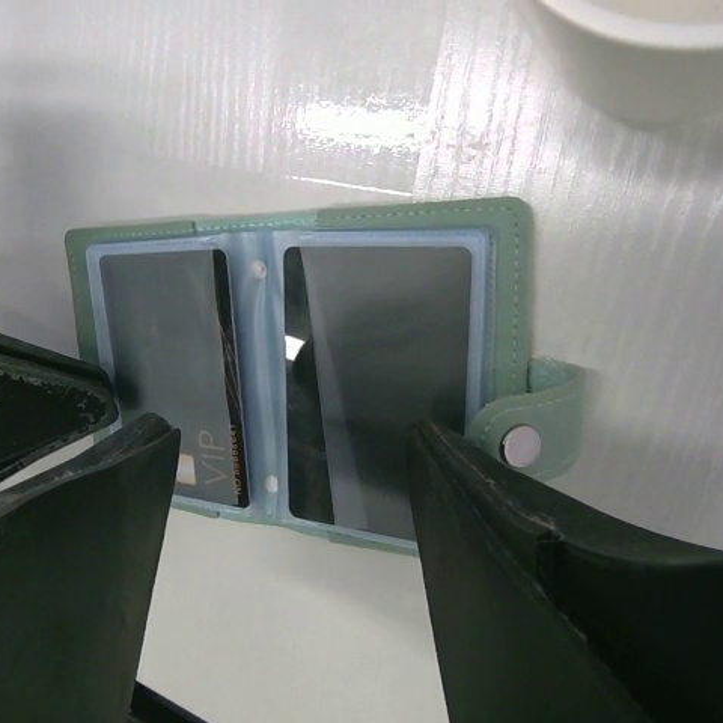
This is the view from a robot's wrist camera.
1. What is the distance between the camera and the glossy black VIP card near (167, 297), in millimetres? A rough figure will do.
around 199 mm
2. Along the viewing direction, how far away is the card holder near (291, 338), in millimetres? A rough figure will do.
around 182 mm
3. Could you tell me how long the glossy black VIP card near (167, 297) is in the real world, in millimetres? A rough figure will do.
around 87 mm
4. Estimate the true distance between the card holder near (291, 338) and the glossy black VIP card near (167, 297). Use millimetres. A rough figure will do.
around 47 mm
